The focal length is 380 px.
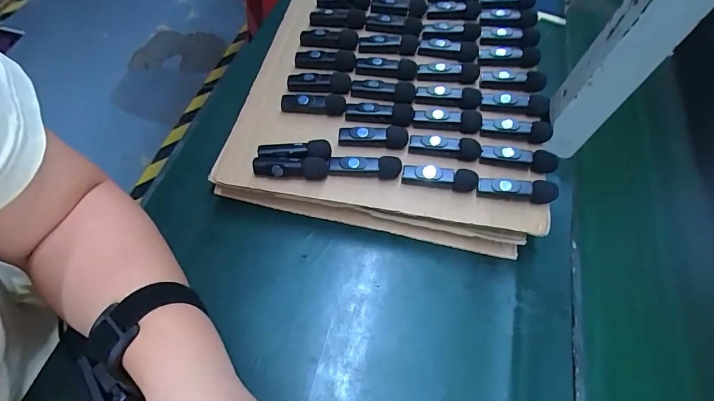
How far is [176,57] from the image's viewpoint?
1384 millimetres

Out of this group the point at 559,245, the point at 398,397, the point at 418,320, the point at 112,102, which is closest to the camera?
the point at 398,397

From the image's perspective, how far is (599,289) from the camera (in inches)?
14.27

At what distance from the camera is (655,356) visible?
0.338 meters

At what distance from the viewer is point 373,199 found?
0.331 metres

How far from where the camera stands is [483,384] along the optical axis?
0.987 ft

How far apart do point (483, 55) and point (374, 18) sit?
0.132 metres

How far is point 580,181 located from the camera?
391mm

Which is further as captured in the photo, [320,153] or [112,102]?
[112,102]

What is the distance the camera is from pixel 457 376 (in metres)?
0.304

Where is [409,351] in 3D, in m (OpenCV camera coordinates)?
(0.043, 0.126, 0.312)

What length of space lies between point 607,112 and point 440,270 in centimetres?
20.8

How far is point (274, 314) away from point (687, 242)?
16.43 inches

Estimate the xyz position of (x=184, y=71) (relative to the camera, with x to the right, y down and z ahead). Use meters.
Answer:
(-0.649, -0.485, 1.427)

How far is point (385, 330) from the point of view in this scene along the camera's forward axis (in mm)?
320

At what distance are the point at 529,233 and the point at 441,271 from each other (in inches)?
3.24

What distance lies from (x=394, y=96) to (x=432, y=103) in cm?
4.0

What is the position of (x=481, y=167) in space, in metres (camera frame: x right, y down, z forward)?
(0.117, -0.031, 0.356)

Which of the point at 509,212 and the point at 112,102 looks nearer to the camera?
the point at 509,212

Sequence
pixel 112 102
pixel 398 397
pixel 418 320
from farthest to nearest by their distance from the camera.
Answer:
pixel 112 102, pixel 418 320, pixel 398 397

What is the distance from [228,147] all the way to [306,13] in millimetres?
206

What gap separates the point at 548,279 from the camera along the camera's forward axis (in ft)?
1.142

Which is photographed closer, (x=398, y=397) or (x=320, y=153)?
(x=398, y=397)
